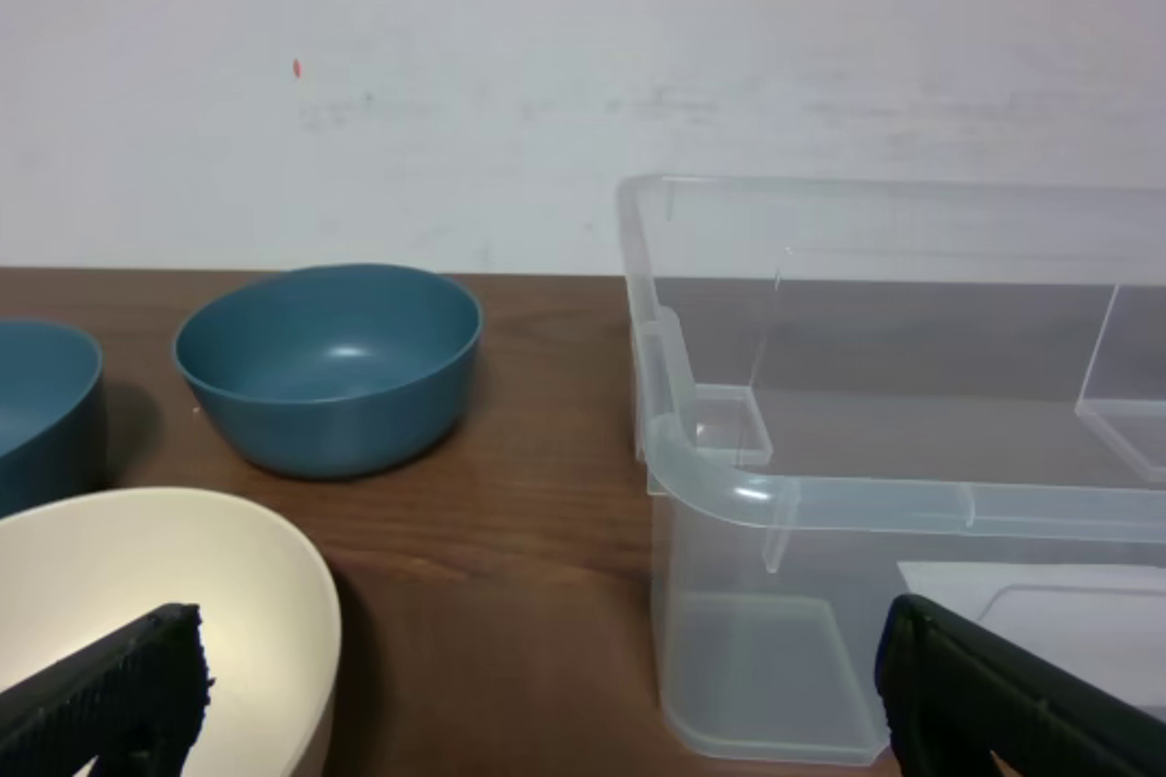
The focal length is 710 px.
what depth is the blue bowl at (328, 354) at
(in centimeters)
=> Approximately 46.9 cm
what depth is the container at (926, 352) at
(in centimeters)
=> Approximately 42.1 cm
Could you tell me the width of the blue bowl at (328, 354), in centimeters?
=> Approximately 14.8 cm
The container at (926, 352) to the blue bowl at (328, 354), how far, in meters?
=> Approximately 0.374 m
